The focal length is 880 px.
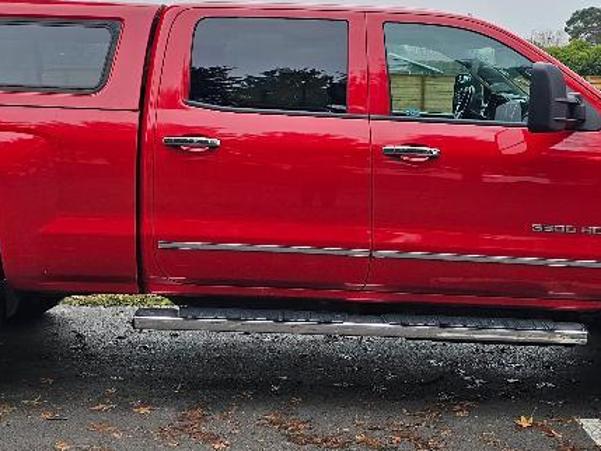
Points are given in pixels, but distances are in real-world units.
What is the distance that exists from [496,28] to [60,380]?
313cm

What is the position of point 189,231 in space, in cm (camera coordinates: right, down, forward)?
(-57, 3, 451)

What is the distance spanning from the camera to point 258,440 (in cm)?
426

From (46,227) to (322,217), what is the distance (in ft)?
4.67

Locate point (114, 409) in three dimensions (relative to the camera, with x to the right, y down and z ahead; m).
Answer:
(-0.96, 0.94, 4.65)

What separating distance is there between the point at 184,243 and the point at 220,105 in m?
0.73

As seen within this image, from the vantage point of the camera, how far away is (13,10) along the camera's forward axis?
4637 mm

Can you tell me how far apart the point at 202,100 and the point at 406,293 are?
1.46 metres

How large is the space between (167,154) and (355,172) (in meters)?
0.96

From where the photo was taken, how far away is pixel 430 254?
4.48 metres

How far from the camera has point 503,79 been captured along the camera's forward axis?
4.55 m

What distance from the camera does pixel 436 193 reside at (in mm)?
4393

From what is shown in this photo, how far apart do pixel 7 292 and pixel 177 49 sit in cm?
167

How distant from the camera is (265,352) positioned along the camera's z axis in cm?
575

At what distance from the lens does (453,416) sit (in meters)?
4.63

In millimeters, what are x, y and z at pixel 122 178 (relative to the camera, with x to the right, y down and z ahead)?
(-910, -245, 4464)

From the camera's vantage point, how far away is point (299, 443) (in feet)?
13.9

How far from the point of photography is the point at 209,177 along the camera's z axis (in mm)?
4438
